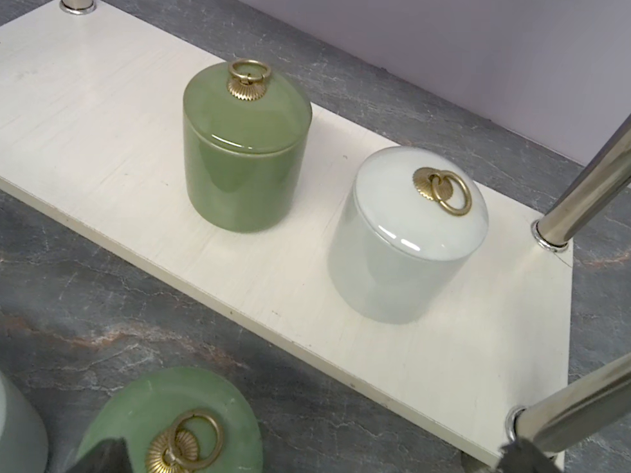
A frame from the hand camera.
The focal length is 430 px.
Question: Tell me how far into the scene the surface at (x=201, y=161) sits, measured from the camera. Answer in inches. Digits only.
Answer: 9.7

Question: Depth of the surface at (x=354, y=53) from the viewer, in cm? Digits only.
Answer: 56.2

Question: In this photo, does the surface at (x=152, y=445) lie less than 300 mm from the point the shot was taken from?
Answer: yes

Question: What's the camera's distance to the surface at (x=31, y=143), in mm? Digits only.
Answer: 298

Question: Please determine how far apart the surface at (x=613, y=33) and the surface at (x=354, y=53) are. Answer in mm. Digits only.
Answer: 282

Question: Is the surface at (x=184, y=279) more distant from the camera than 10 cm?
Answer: yes

